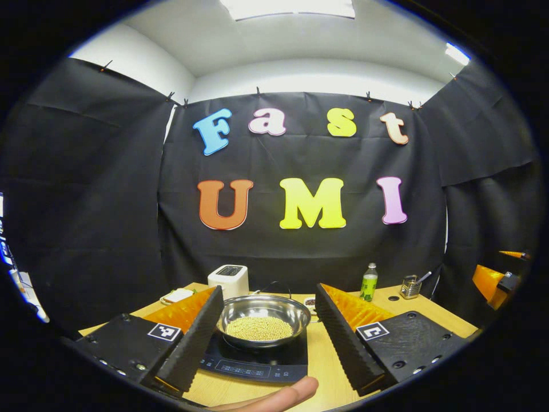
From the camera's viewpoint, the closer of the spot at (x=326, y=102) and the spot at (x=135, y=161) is the spot at (x=135, y=161).
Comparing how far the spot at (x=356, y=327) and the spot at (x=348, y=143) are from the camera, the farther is the spot at (x=348, y=143).
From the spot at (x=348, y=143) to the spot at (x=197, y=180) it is 36.4 inches.
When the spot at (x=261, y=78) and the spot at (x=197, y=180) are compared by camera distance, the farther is the spot at (x=261, y=78).
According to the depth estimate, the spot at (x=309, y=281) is 34.0 inches from the camera.
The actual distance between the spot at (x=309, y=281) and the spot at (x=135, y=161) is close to 47.2 inches.
